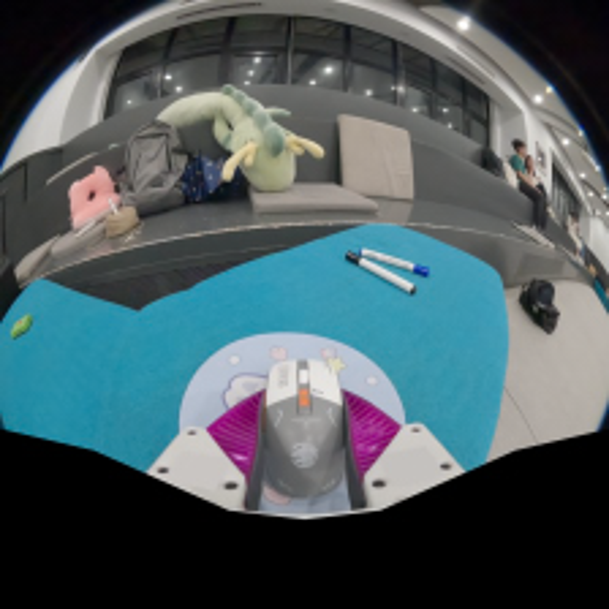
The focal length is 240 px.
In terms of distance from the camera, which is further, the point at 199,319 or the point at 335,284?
the point at 335,284

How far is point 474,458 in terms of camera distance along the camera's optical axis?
139 mm

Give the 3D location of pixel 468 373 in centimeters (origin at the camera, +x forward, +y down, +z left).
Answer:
(22.7, 8.5, -19.8)

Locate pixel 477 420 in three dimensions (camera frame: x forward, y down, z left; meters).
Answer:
(0.174, 0.122, -0.180)

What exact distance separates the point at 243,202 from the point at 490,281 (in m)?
0.881

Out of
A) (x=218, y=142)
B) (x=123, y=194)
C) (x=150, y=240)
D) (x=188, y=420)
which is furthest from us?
(x=218, y=142)

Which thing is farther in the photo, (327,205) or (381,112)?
(381,112)

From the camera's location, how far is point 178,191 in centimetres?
79.8

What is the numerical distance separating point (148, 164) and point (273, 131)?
0.552 metres

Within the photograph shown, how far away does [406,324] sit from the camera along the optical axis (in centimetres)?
29.7

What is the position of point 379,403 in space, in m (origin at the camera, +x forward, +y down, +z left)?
(0.197, 0.092, -0.068)

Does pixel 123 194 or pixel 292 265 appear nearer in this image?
pixel 292 265

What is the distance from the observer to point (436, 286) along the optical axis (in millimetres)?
387

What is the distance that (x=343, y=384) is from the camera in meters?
0.214

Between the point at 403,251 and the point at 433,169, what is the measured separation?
48.92 inches

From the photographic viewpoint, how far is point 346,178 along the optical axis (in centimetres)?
105.8

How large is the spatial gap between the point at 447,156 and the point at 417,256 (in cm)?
139.3

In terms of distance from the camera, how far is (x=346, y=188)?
3.546ft

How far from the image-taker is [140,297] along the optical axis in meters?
0.596

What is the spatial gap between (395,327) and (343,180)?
1.009 m

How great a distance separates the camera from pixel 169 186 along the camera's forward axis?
75.7 cm

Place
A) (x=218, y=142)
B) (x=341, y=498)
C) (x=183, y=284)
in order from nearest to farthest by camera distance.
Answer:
1. (x=341, y=498)
2. (x=183, y=284)
3. (x=218, y=142)

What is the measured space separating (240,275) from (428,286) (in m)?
0.327
